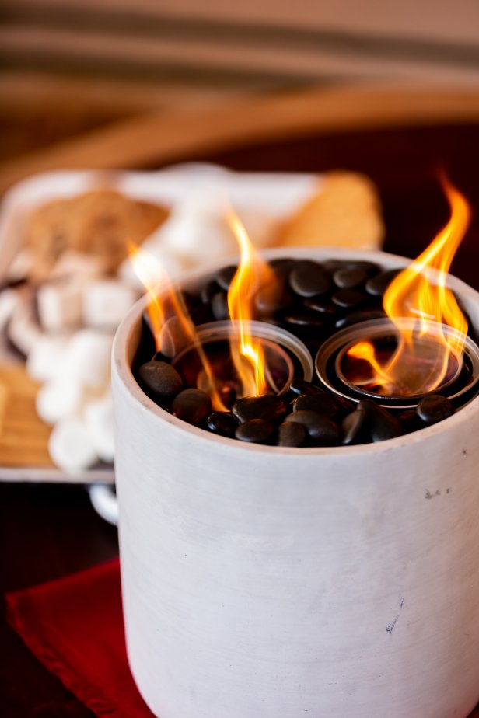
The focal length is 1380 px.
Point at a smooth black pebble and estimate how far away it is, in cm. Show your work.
Position in the image: (322, 404)
Endpoints: (292, 402), (352, 406)
Size in pixels = √((352 - 292)² + (406 - 402)²) = 60 px
True size ≈ 3.0 cm
Distance from the camera = focal length · true size / size in pixels = 1380 · 3.0 / 60 = 69.0 cm
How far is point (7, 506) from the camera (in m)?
0.970
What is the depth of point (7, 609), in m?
0.870
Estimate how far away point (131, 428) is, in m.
0.695
